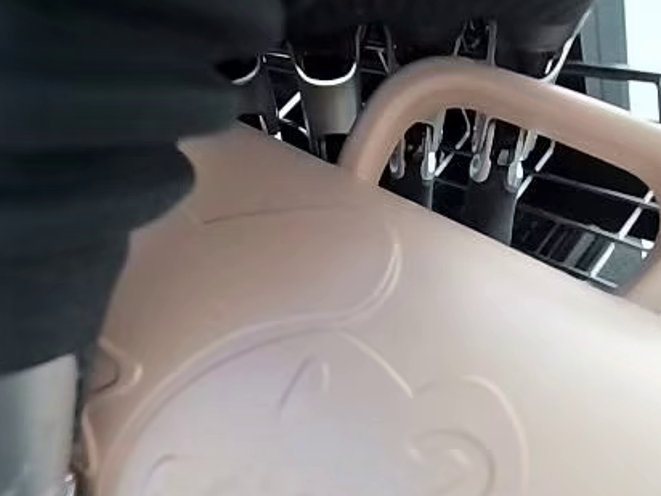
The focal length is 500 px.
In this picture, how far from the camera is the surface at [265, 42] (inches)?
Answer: 2.4 inches
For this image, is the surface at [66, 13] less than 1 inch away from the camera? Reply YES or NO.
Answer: NO
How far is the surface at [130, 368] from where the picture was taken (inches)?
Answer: 3.5 inches
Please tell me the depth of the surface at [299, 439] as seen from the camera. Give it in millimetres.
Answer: 82 millimetres
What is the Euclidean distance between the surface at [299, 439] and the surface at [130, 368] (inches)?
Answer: 1.2 inches
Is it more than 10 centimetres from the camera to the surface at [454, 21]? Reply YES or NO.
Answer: NO
